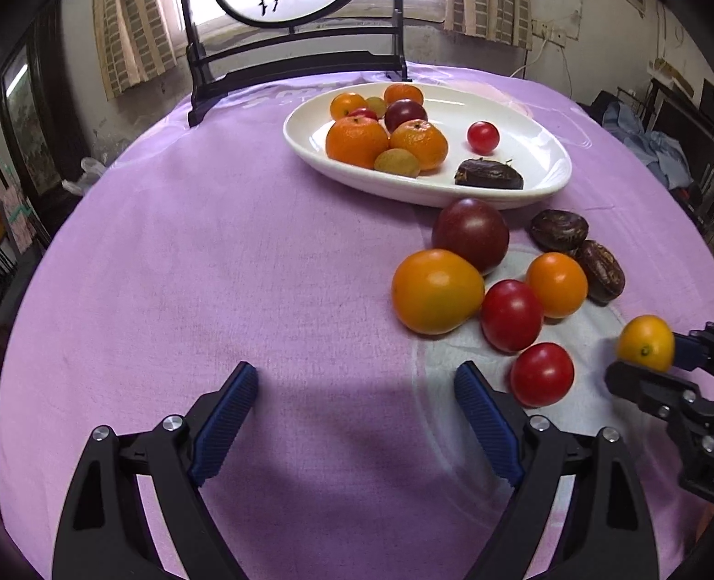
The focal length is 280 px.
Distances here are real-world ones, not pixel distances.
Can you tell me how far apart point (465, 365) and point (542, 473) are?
0.059 meters

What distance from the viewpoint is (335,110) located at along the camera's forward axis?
227 mm

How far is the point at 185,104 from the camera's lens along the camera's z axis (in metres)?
0.416

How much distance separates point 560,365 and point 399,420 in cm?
7.2

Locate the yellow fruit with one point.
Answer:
[646,344]

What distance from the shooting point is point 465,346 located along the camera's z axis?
12.3cm

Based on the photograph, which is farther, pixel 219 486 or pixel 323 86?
pixel 323 86

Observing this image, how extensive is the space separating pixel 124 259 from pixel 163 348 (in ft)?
0.336

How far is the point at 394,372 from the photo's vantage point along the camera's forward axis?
0.118m

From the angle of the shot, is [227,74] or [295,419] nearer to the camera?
[295,419]

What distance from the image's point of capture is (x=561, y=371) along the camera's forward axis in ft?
0.294

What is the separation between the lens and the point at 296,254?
158mm

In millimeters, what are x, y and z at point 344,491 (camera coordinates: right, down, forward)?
(-5, 78, 89)

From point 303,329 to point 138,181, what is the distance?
277 millimetres

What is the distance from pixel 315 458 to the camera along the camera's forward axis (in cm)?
9.7

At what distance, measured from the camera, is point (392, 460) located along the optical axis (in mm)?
96

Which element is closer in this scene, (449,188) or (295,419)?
(295,419)

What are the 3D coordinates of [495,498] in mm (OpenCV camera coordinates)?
(56, 84, 81)
